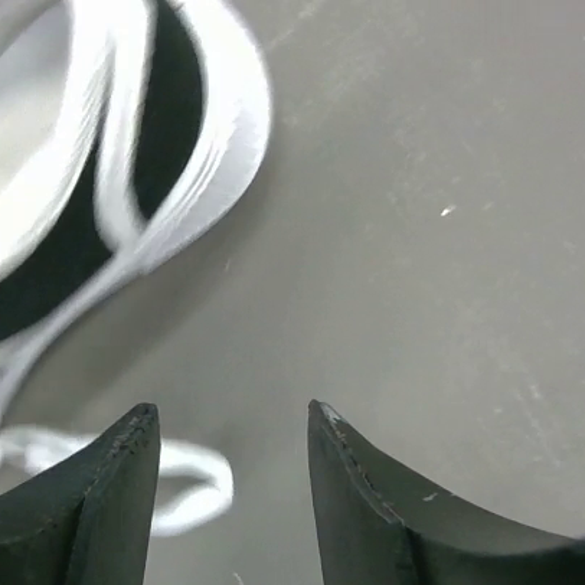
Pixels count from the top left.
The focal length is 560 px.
Is the gap between the fingertips and the shoe at pixel (115, 169) smaller than 4.6cm? (Y/N)
N
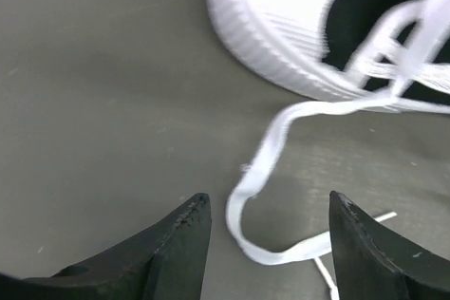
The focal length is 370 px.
Is the gap between the fingertips and the shoe at pixel (441, 19) smaller than 20cm? (Y/N)
Y
